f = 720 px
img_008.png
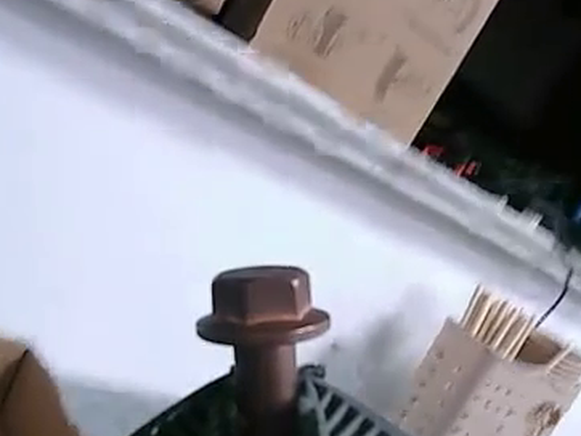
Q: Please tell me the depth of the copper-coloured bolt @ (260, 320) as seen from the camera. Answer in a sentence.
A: It's about 115 millimetres away.
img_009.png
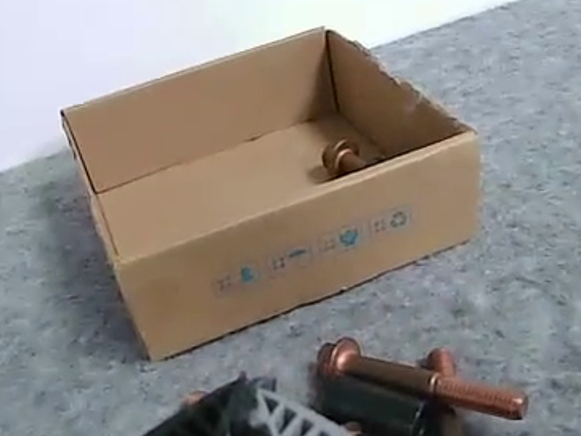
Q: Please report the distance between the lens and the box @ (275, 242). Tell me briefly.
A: Close to 270 millimetres.
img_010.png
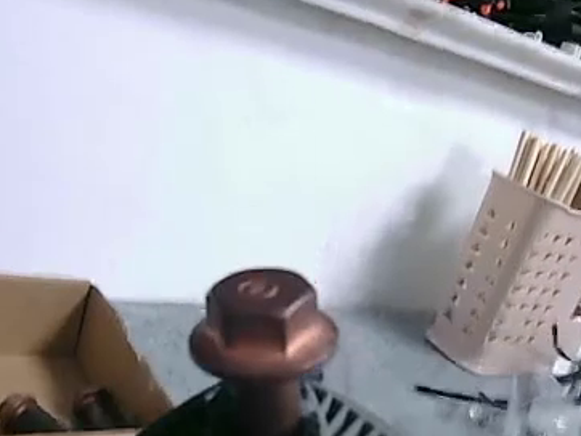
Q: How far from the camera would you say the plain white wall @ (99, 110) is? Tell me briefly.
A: 479 millimetres or so.
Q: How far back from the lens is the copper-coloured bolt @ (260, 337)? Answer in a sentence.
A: Its depth is about 104 millimetres.
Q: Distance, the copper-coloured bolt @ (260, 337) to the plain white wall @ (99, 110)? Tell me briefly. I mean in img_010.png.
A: roughly 403 millimetres
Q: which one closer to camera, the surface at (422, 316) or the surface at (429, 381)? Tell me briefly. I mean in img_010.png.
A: Should be the surface at (429, 381).
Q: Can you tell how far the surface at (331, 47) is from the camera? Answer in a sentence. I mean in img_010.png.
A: It's 582 millimetres away.
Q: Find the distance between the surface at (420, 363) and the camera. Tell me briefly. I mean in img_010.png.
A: Depth: 619 millimetres.
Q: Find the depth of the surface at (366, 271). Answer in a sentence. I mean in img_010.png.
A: It's about 683 millimetres away.
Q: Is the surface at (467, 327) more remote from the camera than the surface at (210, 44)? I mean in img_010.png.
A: yep
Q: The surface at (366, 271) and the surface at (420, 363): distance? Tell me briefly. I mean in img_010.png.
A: About 107 millimetres apart.
